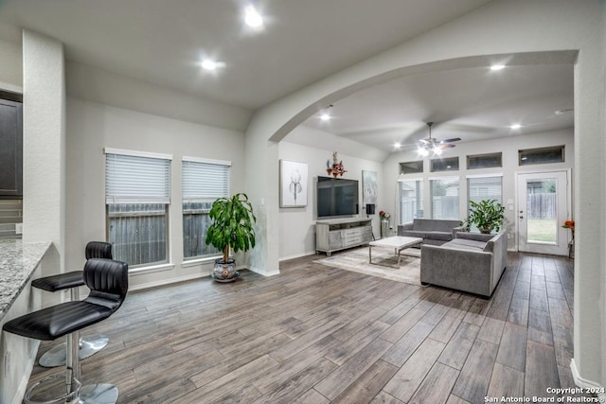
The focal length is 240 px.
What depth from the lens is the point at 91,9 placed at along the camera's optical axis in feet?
6.97

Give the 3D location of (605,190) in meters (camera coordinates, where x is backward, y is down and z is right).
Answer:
(-1.58, -0.07, 1.96)

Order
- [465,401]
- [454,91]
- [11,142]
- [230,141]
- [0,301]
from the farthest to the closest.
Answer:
1. [230,141]
2. [454,91]
3. [11,142]
4. [465,401]
5. [0,301]

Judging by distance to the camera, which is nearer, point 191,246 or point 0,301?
point 0,301

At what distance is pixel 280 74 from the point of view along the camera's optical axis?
321cm

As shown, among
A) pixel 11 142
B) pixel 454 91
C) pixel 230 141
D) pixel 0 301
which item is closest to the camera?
pixel 0 301

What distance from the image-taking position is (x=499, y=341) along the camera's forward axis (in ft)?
7.45

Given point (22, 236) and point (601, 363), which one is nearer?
point (601, 363)

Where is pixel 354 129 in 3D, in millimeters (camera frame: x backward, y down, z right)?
(-5617, -1674, 1185)

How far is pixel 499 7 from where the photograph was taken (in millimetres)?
2010

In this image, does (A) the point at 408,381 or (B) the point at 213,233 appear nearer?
(A) the point at 408,381

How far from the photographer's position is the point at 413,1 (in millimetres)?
2025

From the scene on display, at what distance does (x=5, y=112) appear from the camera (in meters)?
2.32

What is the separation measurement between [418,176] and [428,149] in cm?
268

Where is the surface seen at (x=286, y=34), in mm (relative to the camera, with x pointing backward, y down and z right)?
(-2443, -1674, -166)

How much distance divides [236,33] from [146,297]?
3.44 metres

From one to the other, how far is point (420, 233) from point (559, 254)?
3.02m

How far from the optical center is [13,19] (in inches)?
87.4

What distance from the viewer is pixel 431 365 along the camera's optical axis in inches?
76.4

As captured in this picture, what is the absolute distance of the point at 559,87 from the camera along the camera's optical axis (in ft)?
11.8

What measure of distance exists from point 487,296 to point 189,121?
515 cm

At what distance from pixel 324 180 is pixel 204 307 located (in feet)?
13.6

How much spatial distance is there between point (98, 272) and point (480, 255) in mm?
4076
